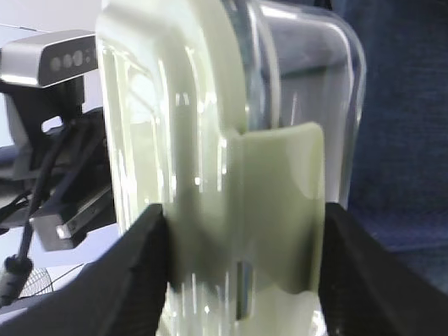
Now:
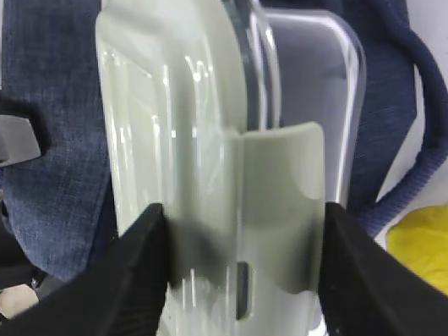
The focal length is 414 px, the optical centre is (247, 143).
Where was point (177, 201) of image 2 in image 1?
moved
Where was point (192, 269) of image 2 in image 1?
moved
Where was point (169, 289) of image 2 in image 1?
moved
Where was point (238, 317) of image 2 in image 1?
moved
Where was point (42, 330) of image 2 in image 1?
on the gripper
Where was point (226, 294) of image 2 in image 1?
moved
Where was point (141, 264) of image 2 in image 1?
on the gripper
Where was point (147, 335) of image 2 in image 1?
on the gripper
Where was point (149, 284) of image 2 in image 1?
on the gripper
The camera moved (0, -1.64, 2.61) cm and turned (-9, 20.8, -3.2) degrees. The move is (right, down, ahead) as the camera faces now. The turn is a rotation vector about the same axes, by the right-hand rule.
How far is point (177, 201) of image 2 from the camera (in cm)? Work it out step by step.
In image 1: it moved, so can't triangulate
Depth by eye ~ 10.2 cm
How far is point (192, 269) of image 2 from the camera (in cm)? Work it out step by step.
In image 1: it moved, so can't triangulate
Depth by eye ~ 10.5 cm
